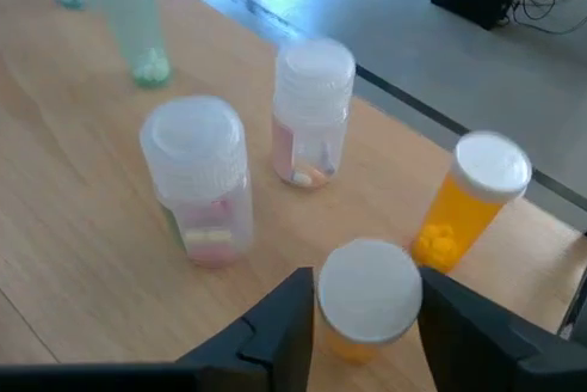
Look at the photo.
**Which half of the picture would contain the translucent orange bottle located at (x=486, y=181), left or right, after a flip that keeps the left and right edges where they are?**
Right.

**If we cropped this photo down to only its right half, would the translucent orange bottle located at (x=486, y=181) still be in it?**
Yes.

